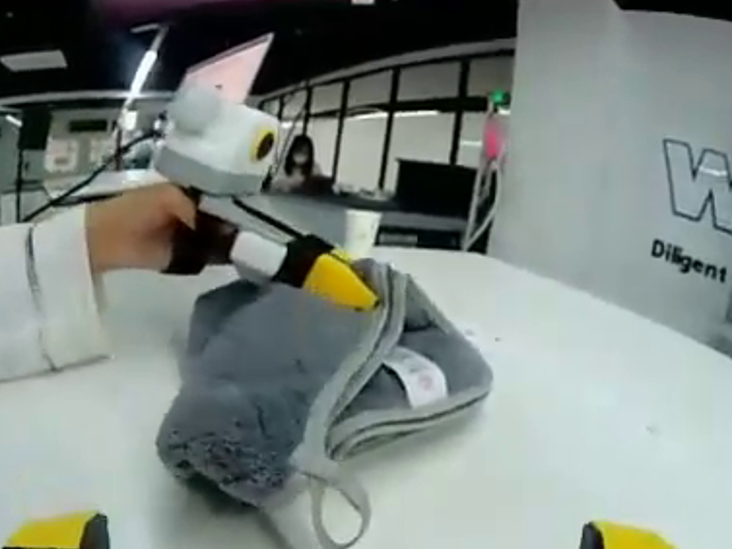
The spot at (x=136, y=68) farther than the spot at (x=635, y=138) by (cm)? Roughly is fine. Digits only.
Answer: 254
The spot at (x=144, y=367) — depth (cm)? Roughly is fine. Digits only.
Answer: 27
Could you tell me how far apart the spot at (x=206, y=175) and the spot at (x=109, y=70) really are (cm)? Roughly is fine. Digits only.
Answer: 613
i need the depth for the spot at (x=404, y=253)
Answer in cm. Roughly is fine. Digits only.
Answer: 96
which is deeper the spot at (x=233, y=408) or the spot at (x=206, y=175)
Answer: spot at (x=206, y=175)
What depth does the camera see the spot at (x=109, y=70) at (cm)? Roughly is fine. Digits only.
Answer: 445
How far is the spot at (x=635, y=138) to the spot at (x=404, y=253) (cm)? Roughly is fine. Digits only.
Answer: 215
